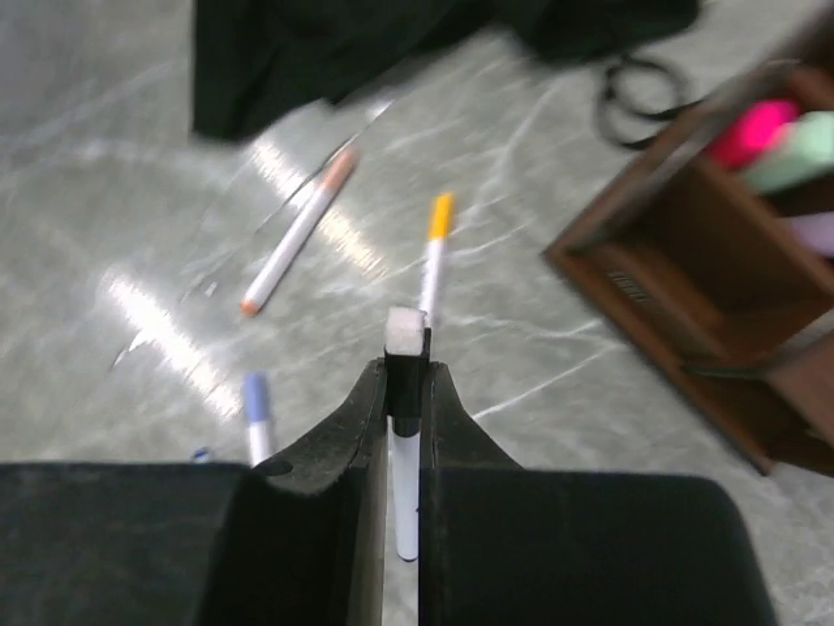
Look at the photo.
Between the slim white pen at (340, 168) and the yellow-capped pen at (445, 202), the distance is 2.8 inches.
The estimated width of the pink highlighter at (760, 129) is 0.7 inches.
In the depth comparison of the pink highlighter at (760, 129) and the yellow-capped pen at (445, 202), the closer one is the pink highlighter.
Along the camera's viewing axis, the wooden organiser is 11.9 inches out.
Of the slim white pen at (340, 168) and the green highlighter at (803, 155), the more remote from the camera is the slim white pen.
